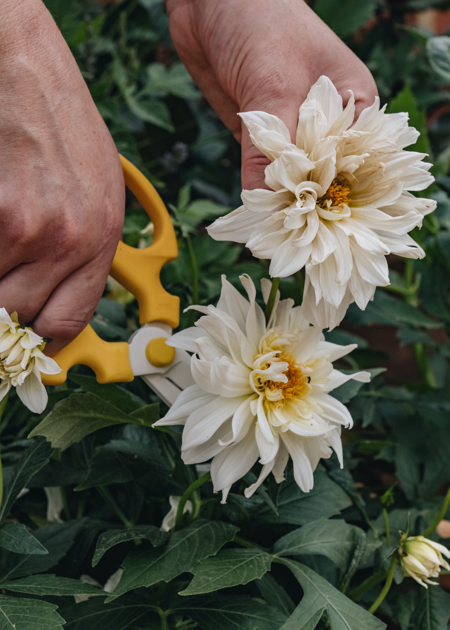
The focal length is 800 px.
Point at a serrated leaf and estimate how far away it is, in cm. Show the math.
Pixel: (173, 554)
Endpoints: (106, 599), (234, 525)
Apparent size = √((234 − 106)² + (599 − 525)²) = 148 px
True size ≈ 6.6 cm
Distance = focal length × true size / apparent size = 800 × 6.6 / 148 = 35.7 cm
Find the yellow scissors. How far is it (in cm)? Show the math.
Pixel: (152, 312)
Endpoints: (129, 380), (146, 178)
Apparent size = √((146 − 129)² + (380 − 178)²) = 203 px
True size ≈ 10.3 cm
Distance = focal length × true size / apparent size = 800 × 10.3 / 203 = 40.6 cm
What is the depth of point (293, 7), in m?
0.395
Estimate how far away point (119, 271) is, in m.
0.405
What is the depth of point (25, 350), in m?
0.337
